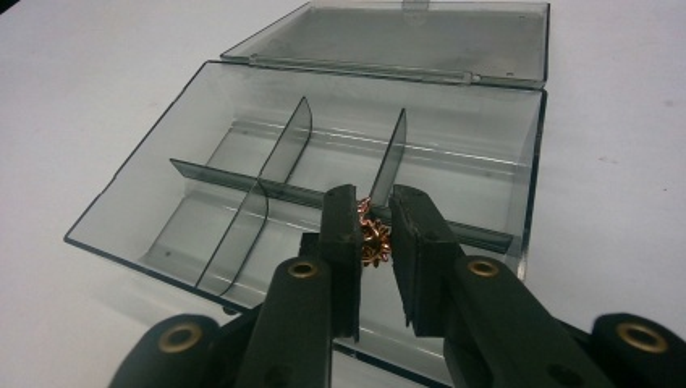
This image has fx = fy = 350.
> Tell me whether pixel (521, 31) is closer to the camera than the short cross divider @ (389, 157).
No.
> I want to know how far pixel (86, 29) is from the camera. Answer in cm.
37.2 centimeters.
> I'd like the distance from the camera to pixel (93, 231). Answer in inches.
6.4 inches.
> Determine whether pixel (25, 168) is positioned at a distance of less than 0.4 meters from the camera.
Yes.
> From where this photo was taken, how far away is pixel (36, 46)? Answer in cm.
37.3 centimeters.
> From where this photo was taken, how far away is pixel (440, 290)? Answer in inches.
3.0 inches.
